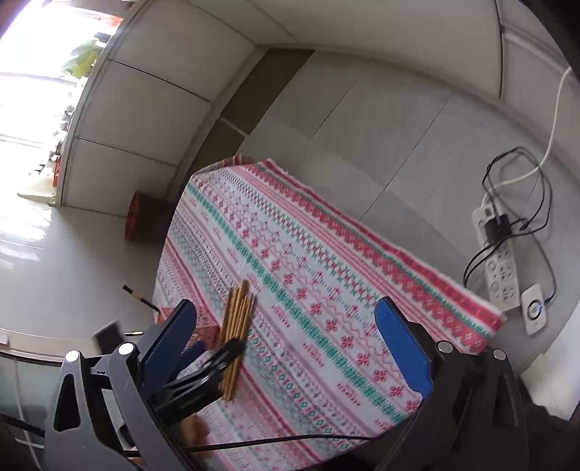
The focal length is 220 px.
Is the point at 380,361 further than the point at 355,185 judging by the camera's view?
No

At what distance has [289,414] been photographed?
10.19 inches

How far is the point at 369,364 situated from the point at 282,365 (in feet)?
0.42

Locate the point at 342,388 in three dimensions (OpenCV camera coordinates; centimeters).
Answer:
(6.7, 17.7, 22.0)

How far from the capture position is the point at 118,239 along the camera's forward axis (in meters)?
0.91

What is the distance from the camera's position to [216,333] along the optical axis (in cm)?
38.7

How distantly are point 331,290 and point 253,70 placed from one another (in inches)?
46.61

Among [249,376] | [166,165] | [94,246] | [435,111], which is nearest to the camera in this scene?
[249,376]

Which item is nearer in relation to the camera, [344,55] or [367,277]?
[367,277]

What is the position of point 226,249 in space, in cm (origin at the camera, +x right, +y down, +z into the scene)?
(-10.9, 1.7, 39.3)

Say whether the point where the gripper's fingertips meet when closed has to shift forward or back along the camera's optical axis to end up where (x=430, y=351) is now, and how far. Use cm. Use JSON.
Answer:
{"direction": "back", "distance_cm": 6.8}

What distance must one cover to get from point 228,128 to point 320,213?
892mm

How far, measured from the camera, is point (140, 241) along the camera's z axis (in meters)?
1.02

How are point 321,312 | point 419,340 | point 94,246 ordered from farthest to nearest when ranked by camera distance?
1. point 94,246
2. point 321,312
3. point 419,340

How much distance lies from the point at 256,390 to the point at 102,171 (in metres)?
1.18

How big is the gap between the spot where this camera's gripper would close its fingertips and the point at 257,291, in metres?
0.21

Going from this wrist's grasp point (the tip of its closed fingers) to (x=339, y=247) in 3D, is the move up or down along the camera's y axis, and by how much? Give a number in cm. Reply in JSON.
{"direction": "up", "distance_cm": 2.8}

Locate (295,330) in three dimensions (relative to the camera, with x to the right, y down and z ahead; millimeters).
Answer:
(12, 117, 275)

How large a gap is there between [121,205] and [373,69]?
1.34 m

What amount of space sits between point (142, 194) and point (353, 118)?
0.96 metres

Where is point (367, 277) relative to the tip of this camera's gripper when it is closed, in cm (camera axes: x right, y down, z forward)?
(8.5, 0.3, 9.7)

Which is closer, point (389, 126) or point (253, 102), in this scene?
point (389, 126)

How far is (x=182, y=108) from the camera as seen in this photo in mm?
867

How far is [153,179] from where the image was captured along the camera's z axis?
3.394ft

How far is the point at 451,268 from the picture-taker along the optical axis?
1.187 feet

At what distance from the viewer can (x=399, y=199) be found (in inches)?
17.73

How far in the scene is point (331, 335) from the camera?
24.4 centimetres
